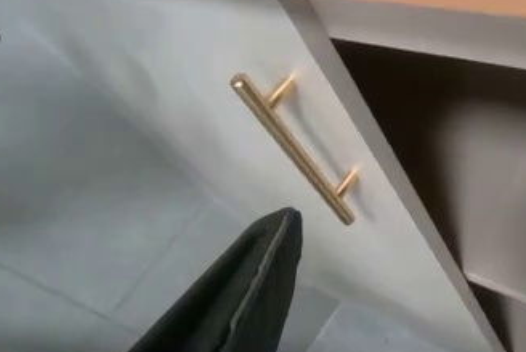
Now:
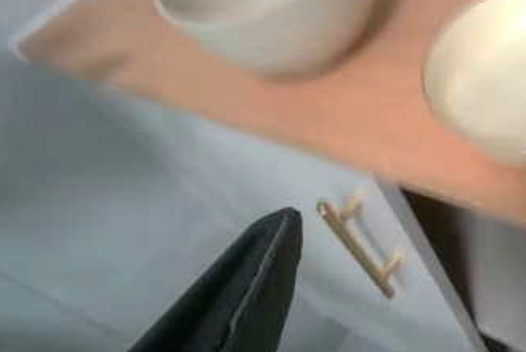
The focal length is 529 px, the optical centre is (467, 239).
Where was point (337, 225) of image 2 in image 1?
[264, 114]
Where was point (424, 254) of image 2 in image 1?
[385, 161]
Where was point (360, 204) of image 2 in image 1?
[295, 88]
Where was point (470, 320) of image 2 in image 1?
[454, 262]
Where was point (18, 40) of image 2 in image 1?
out of view
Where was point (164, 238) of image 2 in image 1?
[112, 182]
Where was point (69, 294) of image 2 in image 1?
out of view
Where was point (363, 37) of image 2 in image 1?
out of view
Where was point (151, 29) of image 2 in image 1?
out of view
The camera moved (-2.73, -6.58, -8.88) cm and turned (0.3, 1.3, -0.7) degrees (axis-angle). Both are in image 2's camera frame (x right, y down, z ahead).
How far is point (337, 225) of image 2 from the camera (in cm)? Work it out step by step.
In image 1: (264, 114)
Lens distortion: small
With the camera's turn undone = (264, 114) rotated by (-0.3, -1.3, 0.7) degrees = (252, 113)
Disparity in y = 113 − 225 = -112 px
Pixels from centre = 113 − 239 = -126 px
Depth = (focal length × move down − pixels from centre × move ahead) / disparity = (529 × (-6.58) − (-126) × (-8.88)) / (-112) = (-3480.82 − 1118.88) / (-112) = -4599.7 / (-112) = 41.1 cm
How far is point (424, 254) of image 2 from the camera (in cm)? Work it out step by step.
In image 1: (385, 161)
Lens distortion: small
With the camera's turn undone = (385, 161) rotated by (-0.3, -1.3, 0.7) degrees = (374, 162)
Disparity in y = 162 − 254 = -92 px
Pixels from centre = 162 − 239 = -77 px
Depth = (focal length × move down − pixels from centre × move ahead) / disparity = (529 × (-6.58) − (-77) × (-8.88)) / (-92) = (-3480.82 − 683.76) / (-92) = -4164.58 / (-92) = 45.3 cm
